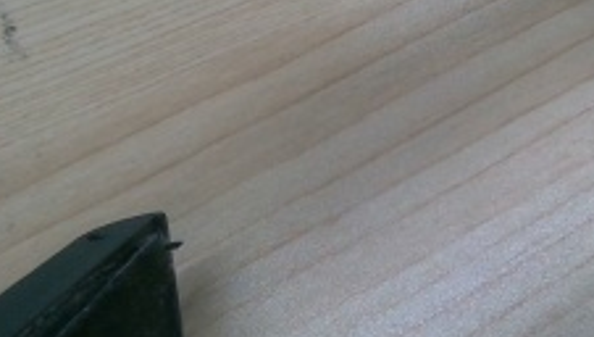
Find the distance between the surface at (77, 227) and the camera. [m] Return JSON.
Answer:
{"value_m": 0.112}
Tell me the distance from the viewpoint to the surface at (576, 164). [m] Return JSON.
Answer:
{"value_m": 0.102}
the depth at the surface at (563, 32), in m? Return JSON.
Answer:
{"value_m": 0.117}
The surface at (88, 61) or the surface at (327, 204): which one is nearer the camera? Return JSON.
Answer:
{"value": "surface at (327, 204)"}
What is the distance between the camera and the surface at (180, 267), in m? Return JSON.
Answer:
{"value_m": 0.105}
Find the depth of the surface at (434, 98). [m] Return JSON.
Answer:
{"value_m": 0.114}
